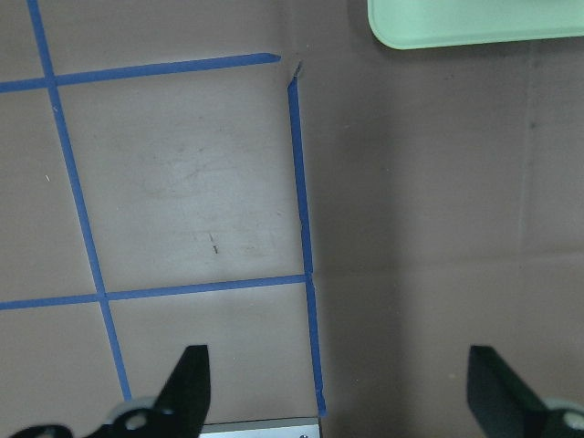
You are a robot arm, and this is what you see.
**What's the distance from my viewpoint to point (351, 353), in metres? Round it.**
Around 0.53 m

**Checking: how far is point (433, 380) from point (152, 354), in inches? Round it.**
Around 14 in

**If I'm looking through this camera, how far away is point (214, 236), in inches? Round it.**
Around 19 in

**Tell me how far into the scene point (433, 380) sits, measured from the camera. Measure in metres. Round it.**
Around 0.54 m

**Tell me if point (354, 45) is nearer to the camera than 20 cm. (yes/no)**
No

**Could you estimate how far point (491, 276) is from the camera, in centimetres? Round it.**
Around 50 cm

